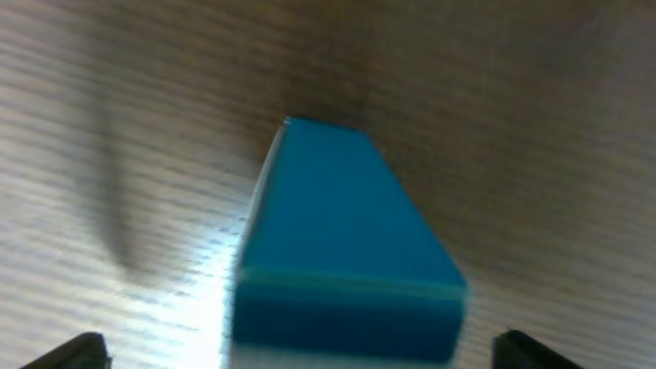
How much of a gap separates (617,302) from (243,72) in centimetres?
12.3

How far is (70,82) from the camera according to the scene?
0.100 metres

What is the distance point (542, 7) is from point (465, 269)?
6.8cm

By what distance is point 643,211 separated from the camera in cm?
11.6

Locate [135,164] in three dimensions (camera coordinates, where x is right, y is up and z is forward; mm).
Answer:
(-49, 5, 106)

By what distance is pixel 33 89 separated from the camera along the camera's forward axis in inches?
3.93

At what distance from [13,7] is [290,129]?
2.73 inches

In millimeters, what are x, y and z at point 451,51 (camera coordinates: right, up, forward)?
(29, 31, 102)

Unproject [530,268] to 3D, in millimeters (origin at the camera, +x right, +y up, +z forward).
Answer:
(57, -24, 120)

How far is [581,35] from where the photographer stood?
0.103 m

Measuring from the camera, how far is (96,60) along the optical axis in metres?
0.099

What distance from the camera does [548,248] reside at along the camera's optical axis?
11.8 cm

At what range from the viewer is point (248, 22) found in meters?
0.098

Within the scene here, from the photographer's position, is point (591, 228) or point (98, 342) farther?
point (591, 228)

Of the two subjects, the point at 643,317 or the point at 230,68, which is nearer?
the point at 230,68

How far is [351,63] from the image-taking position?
4.02 inches

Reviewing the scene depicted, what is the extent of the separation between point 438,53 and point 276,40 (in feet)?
0.126

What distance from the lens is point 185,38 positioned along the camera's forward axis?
3.88 inches

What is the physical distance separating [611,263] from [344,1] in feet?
0.334

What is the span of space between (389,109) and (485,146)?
0.087 ft
